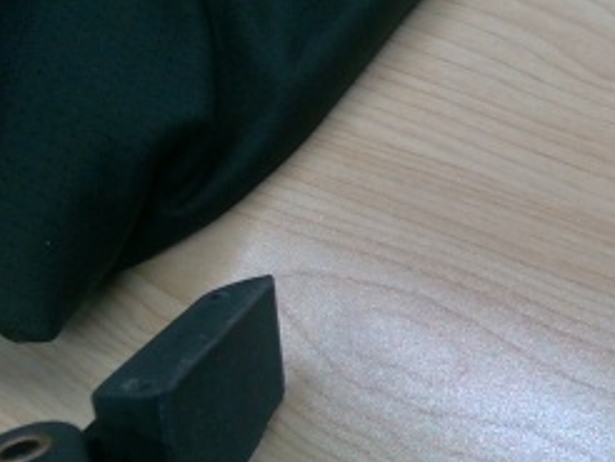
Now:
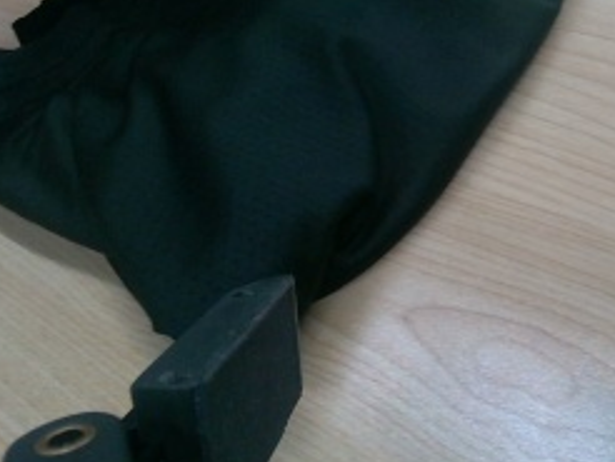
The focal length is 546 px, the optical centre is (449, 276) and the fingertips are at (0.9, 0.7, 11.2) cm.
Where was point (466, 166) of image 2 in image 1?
[346, 108]
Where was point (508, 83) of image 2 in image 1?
[396, 15]
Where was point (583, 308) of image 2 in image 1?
[478, 273]
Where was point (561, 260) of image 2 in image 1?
[455, 219]
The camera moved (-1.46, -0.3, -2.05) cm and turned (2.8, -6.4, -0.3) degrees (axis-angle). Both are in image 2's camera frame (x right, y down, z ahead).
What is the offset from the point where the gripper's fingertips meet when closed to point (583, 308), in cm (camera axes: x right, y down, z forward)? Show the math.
Match in image 1: (478, 273)
Lens distortion: small
Without the rotation = (478, 273) rotated by (-2.8, 6.4, 0.3) degrees = (540, 300)
Disparity in x = 540 - 583 = -43 px
Pixels from centre = 540 - 449 = 91 px
Depth = (focal length * move right - pixels from centre * move ahead) / disparity = (546 * (-1.46) - 91 * (-2.05)) / (-43) = (-797.16 - (-186.55)) / (-43) = -610.61 / (-43) = 14.2 cm
Right of the camera = (x - centre x) * depth / focal length = (583 - 449) * 14.2 / 546 = 3.5 cm
Down from the camera = (y - centre y) * depth / focal length = (308 - 276) * 14.2 / 546 = 0.8 cm
Offset = (right, down, depth) - fingertips = (3.5, 0.8, 14.2) - (0.9, 0.7, 11.2) = (2.6, 0.1, 3.0) cm
Between the fingers? no
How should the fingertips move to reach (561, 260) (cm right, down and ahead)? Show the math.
Match in image 1: (455, 219)
Lens distortion: small
Without the rotation = (455, 219) rotated by (-2.8, 6.4, 0.3) degrees = (516, 246)
Disparity in x = 516 - 561 = -45 px
Pixels from centre = 516 - 449 = 67 px
Depth = (focal length * move right - pixels from centre * move ahead) / disparity = (546 * (-1.46) - 67 * (-2.05)) / (-45) = (-797.16 - (-137.35)) / (-45) = -659.81 / (-45) = 14.7 cm
Right of the camera = (x - centre x) * depth / focal length = (561 - 449) * 14.7 / 546 = 3.0 cm
Down from the camera = (y - centre y) * depth / focal length = (260 - 276) * 14.7 / 546 = -0.4 cm
Offset = (right, down, depth) - fingertips = (3.0, -0.4, 14.7) - (0.9, 0.7, 11.2) = (2.1, -1.1, 3.5) cm
Between the fingers? no
